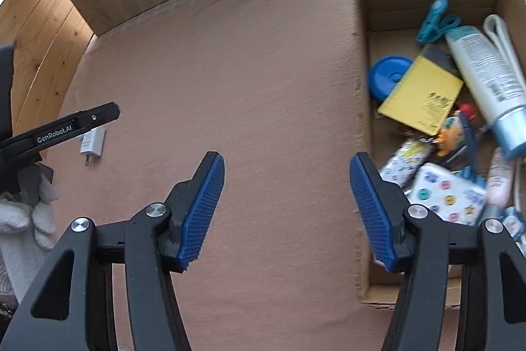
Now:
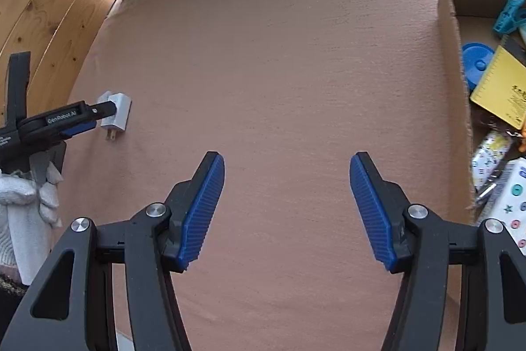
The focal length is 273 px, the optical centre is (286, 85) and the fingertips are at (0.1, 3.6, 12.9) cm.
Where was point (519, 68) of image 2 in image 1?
[440, 75]
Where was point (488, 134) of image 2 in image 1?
[404, 141]
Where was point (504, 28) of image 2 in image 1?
[427, 38]
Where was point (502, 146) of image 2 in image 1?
[419, 152]
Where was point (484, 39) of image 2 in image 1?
[403, 50]
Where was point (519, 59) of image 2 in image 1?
[441, 65]
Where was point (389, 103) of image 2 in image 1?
[312, 120]
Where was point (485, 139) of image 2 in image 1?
[400, 146]
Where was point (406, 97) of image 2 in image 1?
[327, 114]
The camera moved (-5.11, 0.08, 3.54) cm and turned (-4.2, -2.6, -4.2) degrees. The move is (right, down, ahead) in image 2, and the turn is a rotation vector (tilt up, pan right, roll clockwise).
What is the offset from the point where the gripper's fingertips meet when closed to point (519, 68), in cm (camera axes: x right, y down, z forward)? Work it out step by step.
Match in image 1: (440, 75)
Lens distortion: too large to triangulate
Depth by eye ≈ 16.4 cm
Right of the camera ≈ 19.3 cm
Down from the camera ≈ -1.4 cm
From the fingertips = (right, down, depth) - fingertips = (19.3, -1.4, 16.4) - (0.1, 3.6, 12.9) = (19.2, -5.0, 3.5) cm
Between the fingers? no
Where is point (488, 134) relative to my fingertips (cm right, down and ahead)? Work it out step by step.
Match in image 1: (404, 141)
Lens distortion: too large to triangulate
Depth by eye ≈ 15.8 cm
Right of the camera ≈ 14.9 cm
Down from the camera ≈ 3.5 cm
From the fingertips = (right, down, depth) - fingertips = (14.9, 3.5, 15.8) - (0.1, 3.6, 12.9) = (14.8, -0.1, 2.9) cm
Between the fingers? no
